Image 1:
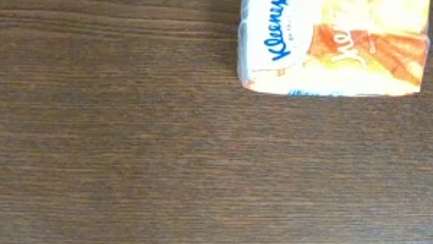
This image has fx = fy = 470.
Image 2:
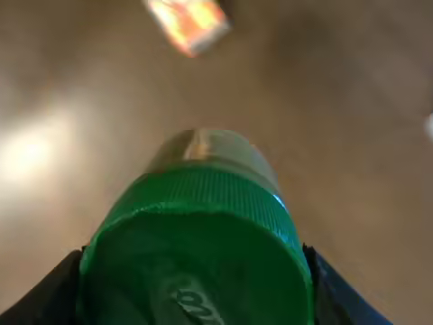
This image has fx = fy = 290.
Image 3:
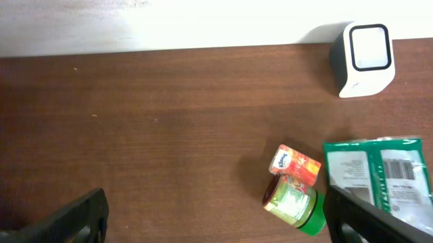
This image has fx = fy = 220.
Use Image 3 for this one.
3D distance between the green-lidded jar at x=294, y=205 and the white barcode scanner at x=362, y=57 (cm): 30
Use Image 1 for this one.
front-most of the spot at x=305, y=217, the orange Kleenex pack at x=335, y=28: orange Kleenex pack at x=335, y=28
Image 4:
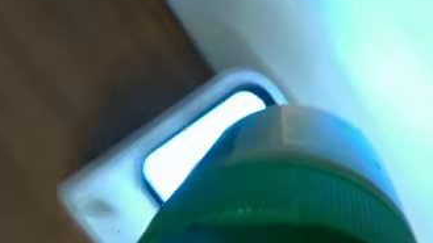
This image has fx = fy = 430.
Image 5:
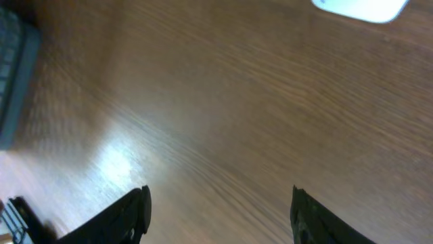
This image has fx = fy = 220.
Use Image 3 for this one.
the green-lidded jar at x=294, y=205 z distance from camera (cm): 32
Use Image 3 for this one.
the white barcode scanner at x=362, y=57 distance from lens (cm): 40
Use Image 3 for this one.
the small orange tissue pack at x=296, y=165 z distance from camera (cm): 34
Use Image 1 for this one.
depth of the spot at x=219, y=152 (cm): 22
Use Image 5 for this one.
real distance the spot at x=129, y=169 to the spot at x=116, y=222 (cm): 34
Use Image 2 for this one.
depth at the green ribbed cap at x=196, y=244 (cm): 7
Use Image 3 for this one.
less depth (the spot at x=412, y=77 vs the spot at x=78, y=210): spot at x=78, y=210
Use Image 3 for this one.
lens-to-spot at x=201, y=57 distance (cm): 49
